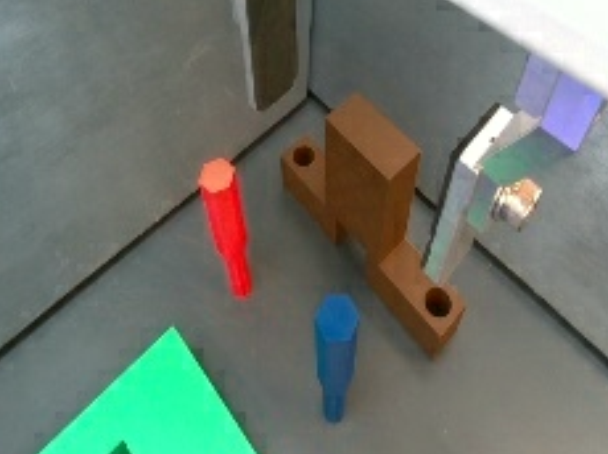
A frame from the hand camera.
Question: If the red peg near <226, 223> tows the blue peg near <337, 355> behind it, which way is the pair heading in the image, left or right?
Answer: left

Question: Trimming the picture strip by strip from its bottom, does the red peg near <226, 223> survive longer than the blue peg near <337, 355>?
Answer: yes

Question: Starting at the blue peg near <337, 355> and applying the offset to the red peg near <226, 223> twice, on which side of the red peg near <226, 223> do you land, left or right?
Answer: left

